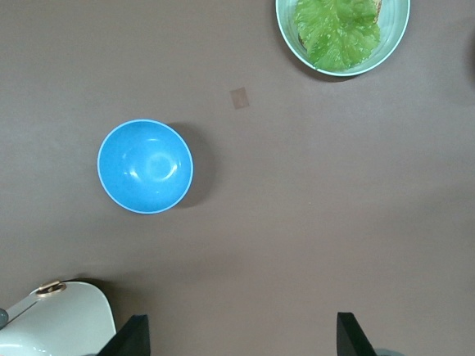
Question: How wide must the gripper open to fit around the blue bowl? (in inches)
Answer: About 5.4 in.

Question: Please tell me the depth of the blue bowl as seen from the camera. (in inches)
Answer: That's 19.4 in.

